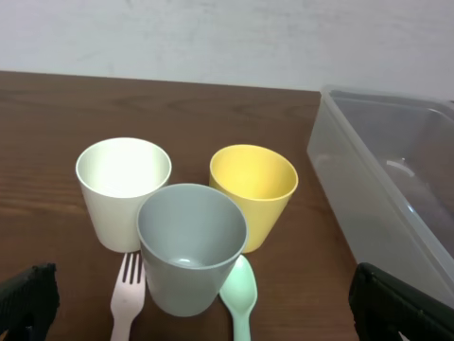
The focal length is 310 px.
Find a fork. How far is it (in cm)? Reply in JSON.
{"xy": [129, 289], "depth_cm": 25.2}
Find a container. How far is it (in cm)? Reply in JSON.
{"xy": [404, 152], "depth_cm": 44.9}
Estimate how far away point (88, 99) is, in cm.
50.3
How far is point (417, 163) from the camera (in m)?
0.433
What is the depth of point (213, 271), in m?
0.193
